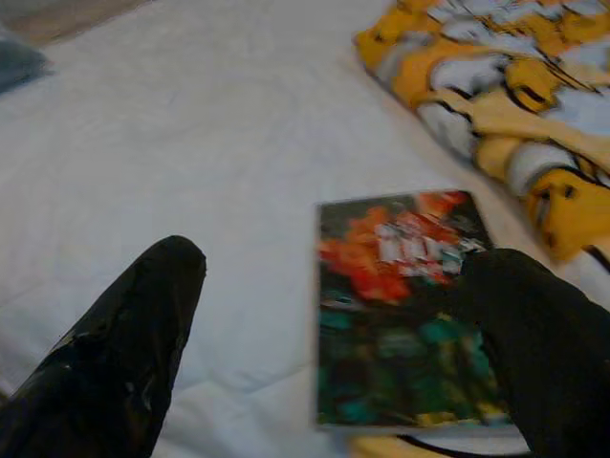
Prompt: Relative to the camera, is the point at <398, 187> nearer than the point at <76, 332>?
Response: no

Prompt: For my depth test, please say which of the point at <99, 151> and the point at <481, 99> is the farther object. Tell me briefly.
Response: the point at <99, 151>

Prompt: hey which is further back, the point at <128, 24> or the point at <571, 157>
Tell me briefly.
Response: It's the point at <128, 24>.

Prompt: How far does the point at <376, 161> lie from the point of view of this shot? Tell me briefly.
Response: Roughly 422 mm.

